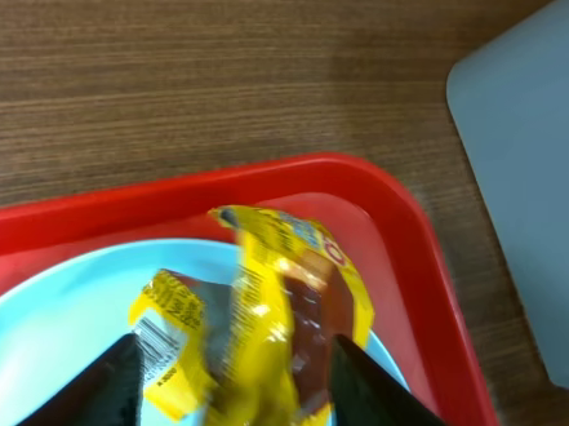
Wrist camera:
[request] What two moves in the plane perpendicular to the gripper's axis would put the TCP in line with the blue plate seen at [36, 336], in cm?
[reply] 6.9 cm left and 3.1 cm down
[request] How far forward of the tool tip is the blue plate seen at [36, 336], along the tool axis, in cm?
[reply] 3.9 cm
